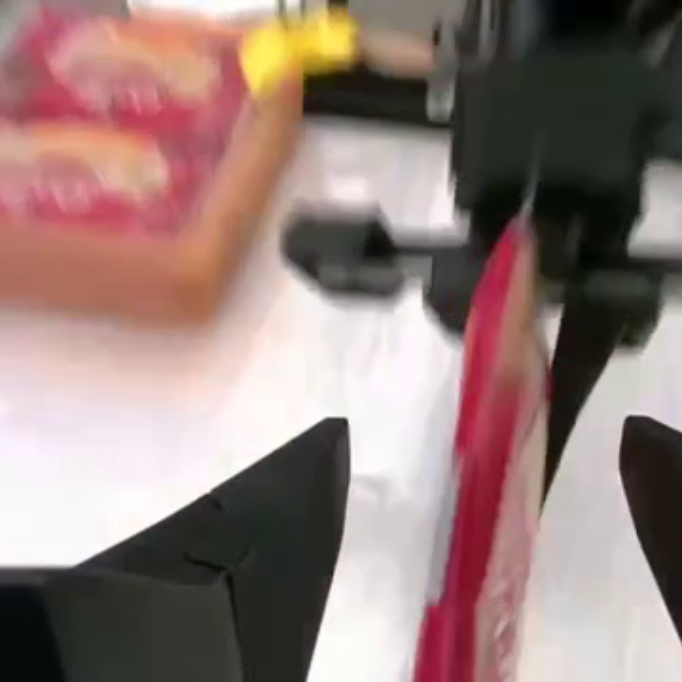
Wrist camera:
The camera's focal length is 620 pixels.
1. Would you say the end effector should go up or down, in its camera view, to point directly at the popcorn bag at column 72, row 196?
up
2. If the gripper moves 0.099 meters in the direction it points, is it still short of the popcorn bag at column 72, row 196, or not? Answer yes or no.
yes
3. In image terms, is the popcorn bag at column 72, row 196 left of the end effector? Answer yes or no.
yes
